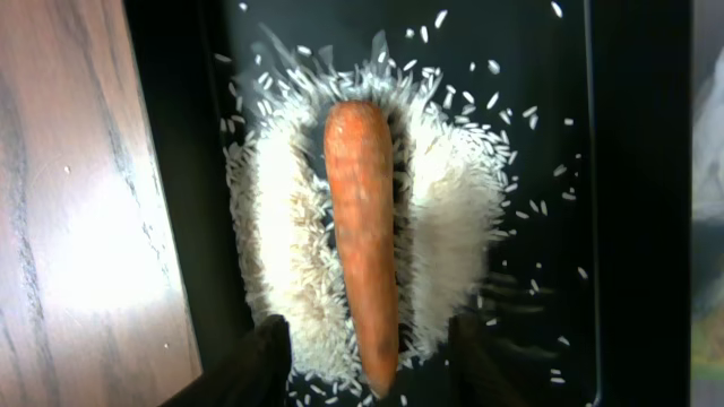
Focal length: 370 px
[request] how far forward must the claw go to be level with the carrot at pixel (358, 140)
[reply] Approximately 7.1 centimeters
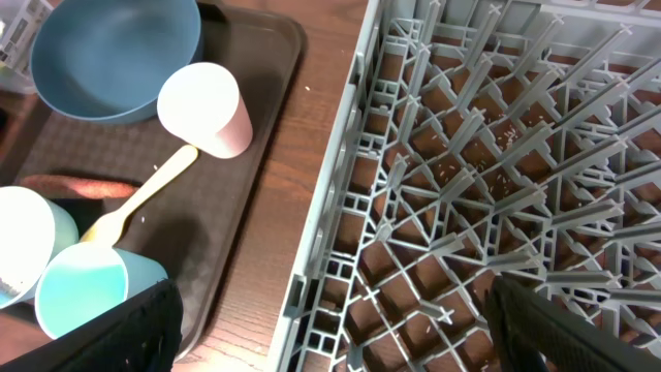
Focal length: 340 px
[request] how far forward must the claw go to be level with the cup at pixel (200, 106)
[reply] Approximately 23.6 centimeters
